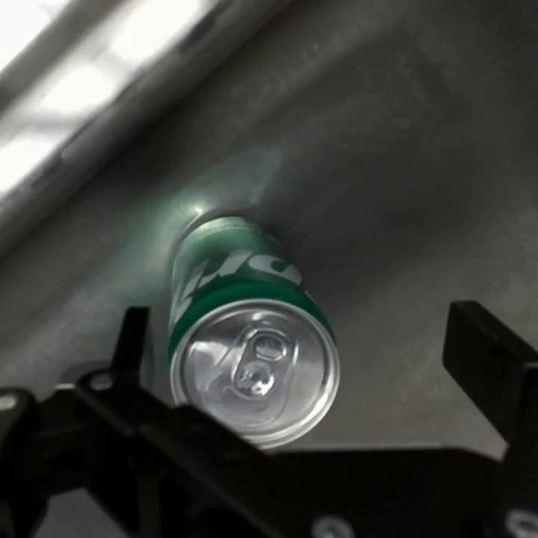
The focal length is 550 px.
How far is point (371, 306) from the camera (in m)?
0.277
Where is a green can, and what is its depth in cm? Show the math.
Pixel: (237, 283)
Endpoints: (168, 332), (332, 332)
Span in the image = 332 - 168 = 164 px
True span ≈ 5.2 cm
Depth = focal length · true span / span in the image = 550 · 5.2 / 164 = 17.4 cm
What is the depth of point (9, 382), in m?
0.284
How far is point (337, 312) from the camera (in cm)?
27.8
